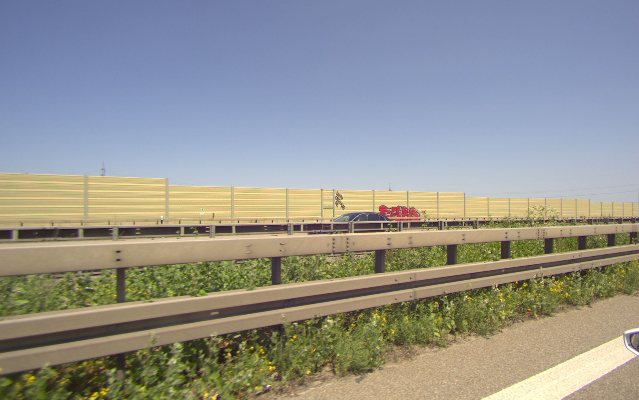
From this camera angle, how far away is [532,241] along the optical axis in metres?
6.95

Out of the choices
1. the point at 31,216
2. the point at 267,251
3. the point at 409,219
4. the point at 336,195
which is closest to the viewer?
the point at 267,251

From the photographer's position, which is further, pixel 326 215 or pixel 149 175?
pixel 326 215

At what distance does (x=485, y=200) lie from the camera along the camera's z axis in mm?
44917

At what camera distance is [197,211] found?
2610 cm

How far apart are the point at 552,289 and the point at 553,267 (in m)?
0.76

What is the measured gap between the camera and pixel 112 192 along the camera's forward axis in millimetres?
23117

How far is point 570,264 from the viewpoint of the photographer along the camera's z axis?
5.55 metres

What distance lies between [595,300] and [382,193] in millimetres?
30669

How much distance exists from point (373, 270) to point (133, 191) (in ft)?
79.3

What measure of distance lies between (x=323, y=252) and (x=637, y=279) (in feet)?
21.2

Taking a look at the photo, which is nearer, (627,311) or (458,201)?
(627,311)

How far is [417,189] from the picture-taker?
38483 mm

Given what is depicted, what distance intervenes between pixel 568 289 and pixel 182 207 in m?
25.1

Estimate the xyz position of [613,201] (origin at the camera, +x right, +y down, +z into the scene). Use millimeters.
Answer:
(59070, -125, 66382)

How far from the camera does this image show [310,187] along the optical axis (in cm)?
3117

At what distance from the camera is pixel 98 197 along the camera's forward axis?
22.7m

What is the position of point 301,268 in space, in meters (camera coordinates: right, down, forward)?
(-0.26, 0.80, 4.14)

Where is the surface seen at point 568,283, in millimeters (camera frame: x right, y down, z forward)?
(3883, 1215, 5148)

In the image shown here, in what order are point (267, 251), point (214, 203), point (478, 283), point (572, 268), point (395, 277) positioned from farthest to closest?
point (214, 203) → point (572, 268) → point (478, 283) → point (395, 277) → point (267, 251)

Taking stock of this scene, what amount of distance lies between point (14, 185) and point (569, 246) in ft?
91.8

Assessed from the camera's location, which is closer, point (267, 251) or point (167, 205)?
point (267, 251)

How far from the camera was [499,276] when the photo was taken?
452 cm
